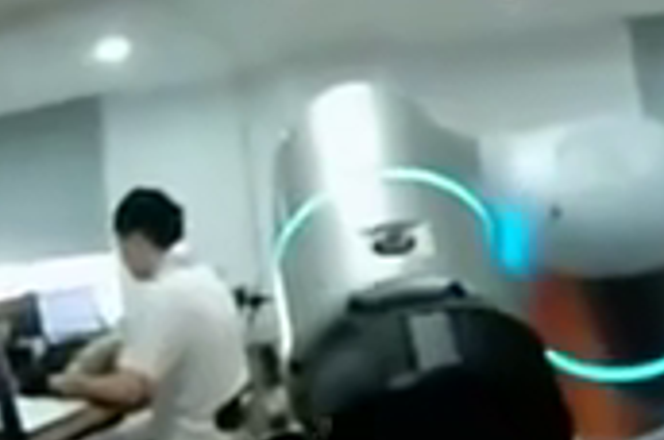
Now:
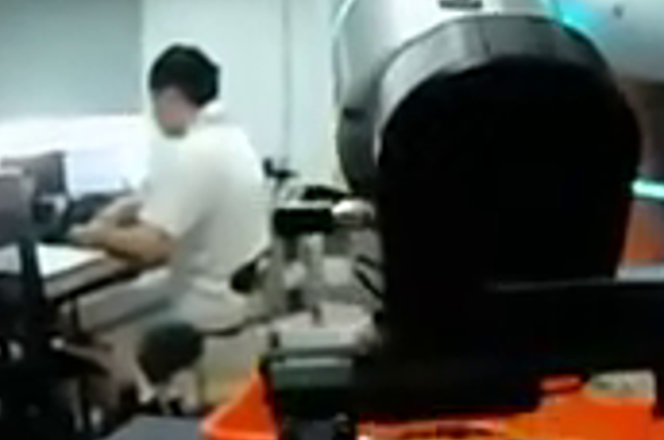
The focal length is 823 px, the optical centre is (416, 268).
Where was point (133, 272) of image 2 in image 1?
[116, 417]
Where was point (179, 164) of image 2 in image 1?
[152, 306]
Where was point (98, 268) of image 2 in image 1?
[81, 419]
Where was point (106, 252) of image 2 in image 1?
[87, 402]
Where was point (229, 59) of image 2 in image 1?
[192, 197]
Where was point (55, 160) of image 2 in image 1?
[29, 302]
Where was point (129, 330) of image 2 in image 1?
out of view
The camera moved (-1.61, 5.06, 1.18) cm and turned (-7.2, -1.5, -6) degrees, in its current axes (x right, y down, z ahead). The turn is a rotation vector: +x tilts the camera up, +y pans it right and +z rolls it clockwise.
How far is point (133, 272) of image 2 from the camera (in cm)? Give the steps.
Same point in image 1: (116, 417)
Lens distortion: too large to triangulate
Depth ≈ 241.4 cm
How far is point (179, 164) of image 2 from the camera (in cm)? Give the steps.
Same point in image 1: (152, 306)
Lens distortion: too large to triangulate
Depth ≈ 244.2 cm
